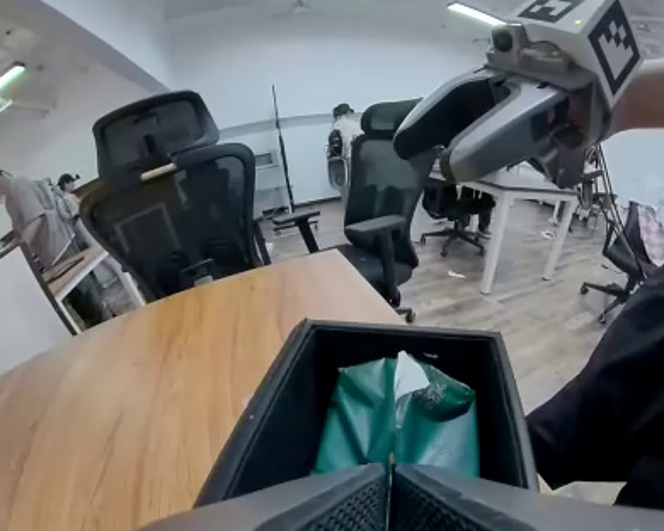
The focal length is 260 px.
Seen from the camera, the green tissue near (402, 409) lies at a depth of 4.5 in.
Seen from the camera, the box near (266, 409) lies at a depth of 4.5 in.
Seen from the camera, the spot at pixel (612, 308) lies at a depth of 46.2 in.
Seen from the camera, the spot at pixel (511, 245) lies at a depth of 91.4 in.
Seen from the camera, the spot at pixel (361, 370) lies at a depth of 5.4 in.
Seen from the camera, the spot at pixel (217, 259) lies at a depth of 35.1 in.
The distance of the green tissue near (402, 409) from the box near (266, 409) is about 2.8 in.
